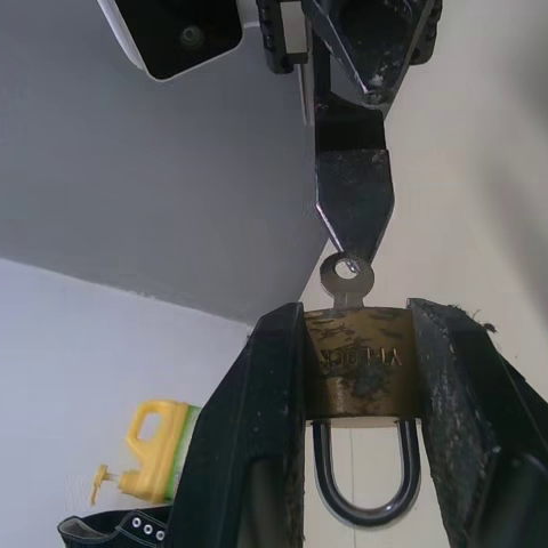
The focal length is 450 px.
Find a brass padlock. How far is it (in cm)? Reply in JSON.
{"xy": [361, 377], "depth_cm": 8.6}
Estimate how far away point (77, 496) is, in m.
0.579
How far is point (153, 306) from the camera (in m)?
0.838
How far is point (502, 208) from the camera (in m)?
0.266
